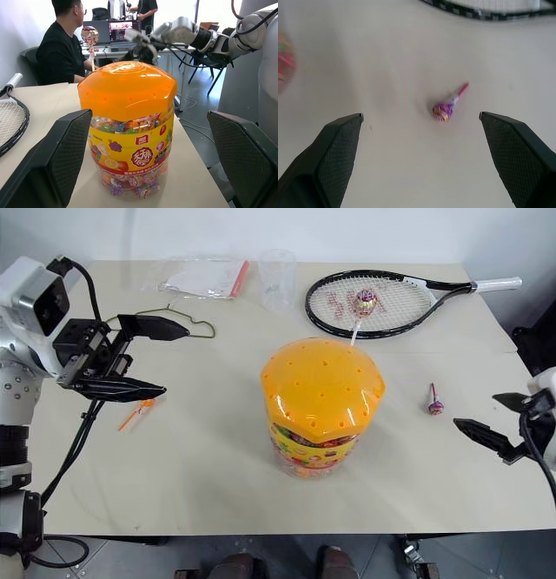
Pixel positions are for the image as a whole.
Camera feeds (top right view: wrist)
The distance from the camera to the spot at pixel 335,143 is 2.6 inches.
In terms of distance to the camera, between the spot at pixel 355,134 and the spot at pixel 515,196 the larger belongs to the spot at pixel 355,134.
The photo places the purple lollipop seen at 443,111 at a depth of 8.4 inches.
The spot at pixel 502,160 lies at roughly 3.1 inches from the camera.
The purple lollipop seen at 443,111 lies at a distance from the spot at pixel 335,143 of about 6.4 inches.
